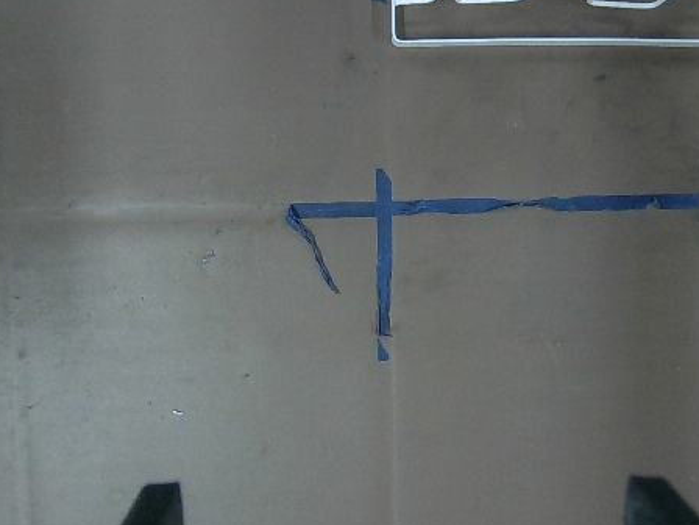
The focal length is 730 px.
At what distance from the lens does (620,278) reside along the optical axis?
0.485 meters

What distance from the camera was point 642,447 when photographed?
1.630ft

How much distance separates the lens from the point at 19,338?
0.488m

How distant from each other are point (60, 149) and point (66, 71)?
0.051 metres

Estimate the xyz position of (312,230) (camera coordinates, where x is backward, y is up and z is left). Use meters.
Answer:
(-0.481, 0.021, 0.024)

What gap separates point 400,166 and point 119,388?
0.787ft

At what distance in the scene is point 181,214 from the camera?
1.573ft

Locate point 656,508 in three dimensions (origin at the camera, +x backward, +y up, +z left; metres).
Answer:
(-0.134, -0.045, -0.056)

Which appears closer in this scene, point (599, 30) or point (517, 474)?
point (599, 30)

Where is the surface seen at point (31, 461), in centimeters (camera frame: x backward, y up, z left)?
(-49.6, -13.5, 21.5)

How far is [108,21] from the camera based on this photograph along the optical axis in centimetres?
46.6

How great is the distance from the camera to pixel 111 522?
50.1 centimetres

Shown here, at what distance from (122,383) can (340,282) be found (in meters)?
0.162

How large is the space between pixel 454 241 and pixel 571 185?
0.085m

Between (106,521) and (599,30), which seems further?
(106,521)

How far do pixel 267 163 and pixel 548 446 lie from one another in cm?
26.8

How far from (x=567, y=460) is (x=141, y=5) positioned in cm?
41.4

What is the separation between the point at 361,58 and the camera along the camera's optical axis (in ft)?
1.540

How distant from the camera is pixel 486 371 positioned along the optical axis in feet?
1.611

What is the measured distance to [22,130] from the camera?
473 mm

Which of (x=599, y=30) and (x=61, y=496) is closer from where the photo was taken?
(x=599, y=30)
